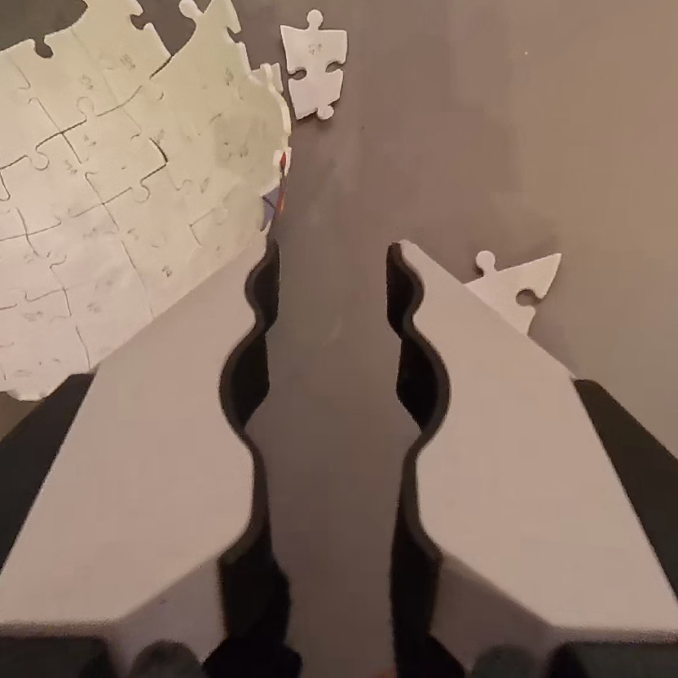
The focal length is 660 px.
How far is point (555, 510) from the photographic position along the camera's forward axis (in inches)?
2.98

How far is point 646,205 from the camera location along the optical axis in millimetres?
191

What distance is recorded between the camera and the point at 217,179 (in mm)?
205

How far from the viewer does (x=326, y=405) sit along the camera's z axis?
200 mm

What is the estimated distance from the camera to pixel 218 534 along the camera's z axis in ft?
0.237

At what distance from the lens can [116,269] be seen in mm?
217

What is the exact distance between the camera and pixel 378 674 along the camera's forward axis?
0.581 feet

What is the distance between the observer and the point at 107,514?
0.074 m

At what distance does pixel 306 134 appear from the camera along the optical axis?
0.227m
